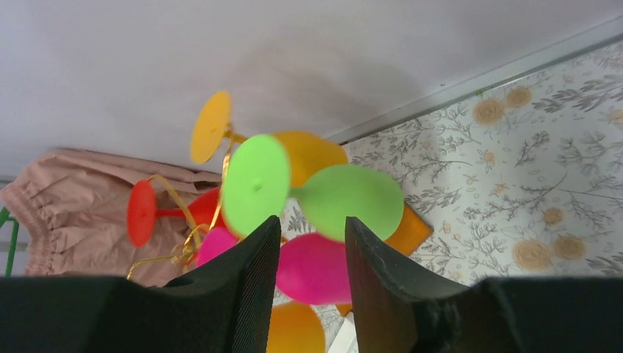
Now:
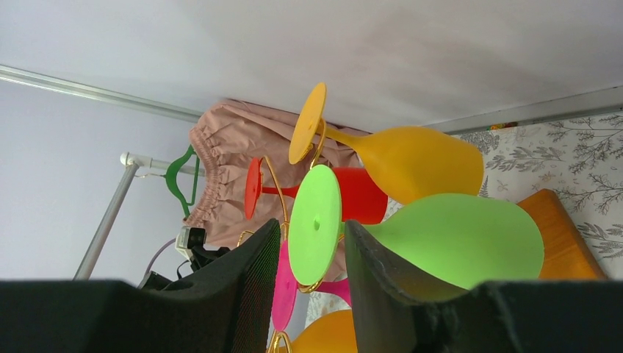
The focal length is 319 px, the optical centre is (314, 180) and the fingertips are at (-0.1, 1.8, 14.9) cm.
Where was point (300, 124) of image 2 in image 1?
[199, 130]
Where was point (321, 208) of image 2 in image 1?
[262, 172]
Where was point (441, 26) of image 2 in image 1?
[295, 59]
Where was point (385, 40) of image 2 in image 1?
[251, 71]
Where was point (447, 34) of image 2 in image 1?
[299, 65]
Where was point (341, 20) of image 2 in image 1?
[214, 51]
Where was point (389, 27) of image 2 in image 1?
[256, 58]
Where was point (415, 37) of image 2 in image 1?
[275, 68]
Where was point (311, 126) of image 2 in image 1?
[215, 130]
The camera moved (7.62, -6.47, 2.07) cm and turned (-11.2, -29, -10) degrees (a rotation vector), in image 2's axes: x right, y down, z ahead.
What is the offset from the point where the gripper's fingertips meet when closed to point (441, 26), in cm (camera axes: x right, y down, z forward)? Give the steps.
Same point in image 1: (295, 59)
Lens distortion: small
With the camera's turn undone = (295, 59) rotated by (11.2, 29, 10) degrees = (510, -28)
Shift in x = 510 - 441 = 69 px
Pixels from centre = 510 - 314 = 196 px
Depth = (focal length × move right - pixels from centre × move ahead) / shift = (319 × 7.62 - 196 × 2.07) / 69 = (2430.78 - 405.72) / 69 = 2025.06 / 69 = 29.3 cm
Right of the camera = (x - centre x) × depth / focal length = (441 - 314) × 29.3 / 319 = 11.7 cm
Down from the camera = (y - centre y) × depth / focal length = (26 - 180) × 29.3 / 319 = -14.1 cm
From the fingertips = (right, down, depth) - fingertips = (11.7, -14.1, 29.3) - (-0.1, 1.8, 14.9) = (11.8, -15.9, 14.4) cm
If I closed now, would that point be between the fingertips? no
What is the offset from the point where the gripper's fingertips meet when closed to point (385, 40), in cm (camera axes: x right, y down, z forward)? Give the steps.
Same point in image 1: (251, 71)
Lens distortion: small
With the camera's turn undone = (251, 71) rotated by (11.2, 29, 10) degrees = (448, -9)
Shift in x = 448 - 385 = 63 px
Pixels from centre = 448 - 314 = 134 px
Depth = (focal length × move right - pixels from centre × move ahead) / shift = (319 × 7.62 - 134 × 2.07) / 63 = (2430.78 - 277.38) / 63 = 2153.4 / 63 = 34.2 cm
Right of the camera = (x - centre x) × depth / focal length = (385 - 314) × 34.2 / 319 = 7.6 cm
Down from the camera = (y - centre y) × depth / focal length = (40 - 180) × 34.2 / 319 = -15.0 cm
From the fingertips = (right, down, depth) - fingertips = (7.6, -15.0, 34.2) - (-0.1, 1.8, 14.9) = (7.7, -16.8, 19.3) cm
If I closed now, would that point be between the fingertips? no
